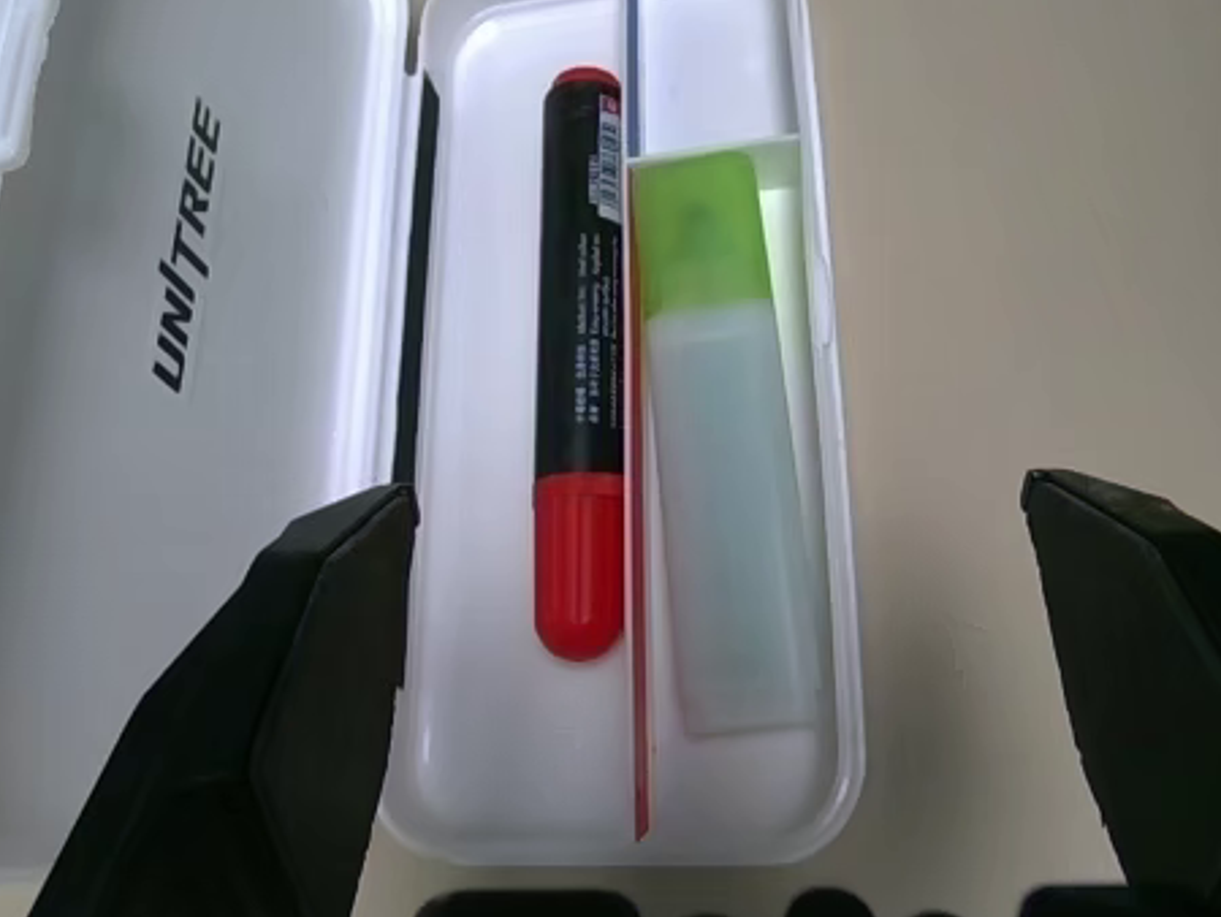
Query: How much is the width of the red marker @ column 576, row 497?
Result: approx. 16 millimeters
